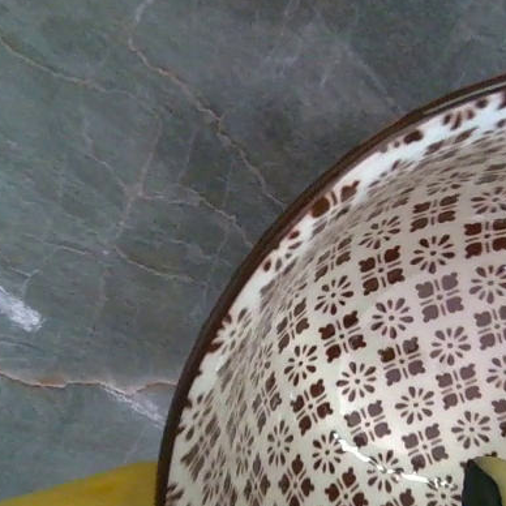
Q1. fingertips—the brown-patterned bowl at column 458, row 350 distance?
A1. 4.7 cm

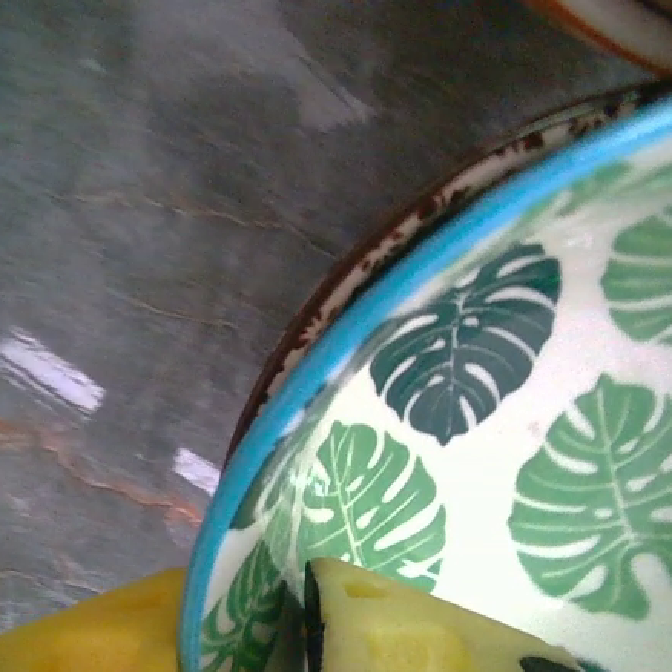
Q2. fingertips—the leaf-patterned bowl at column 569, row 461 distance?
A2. 5.8 cm

